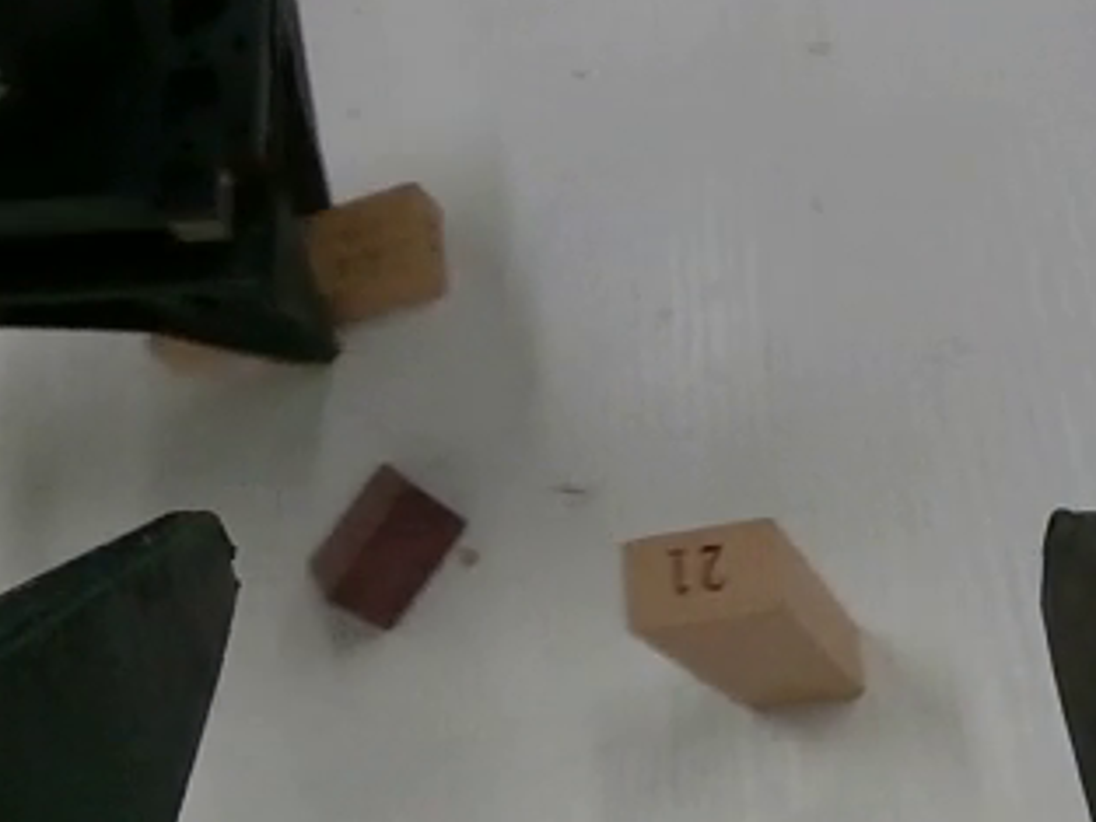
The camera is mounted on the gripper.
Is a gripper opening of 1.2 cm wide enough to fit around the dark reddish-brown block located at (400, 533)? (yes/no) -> no
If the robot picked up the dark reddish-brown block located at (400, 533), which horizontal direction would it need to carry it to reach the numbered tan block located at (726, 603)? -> right
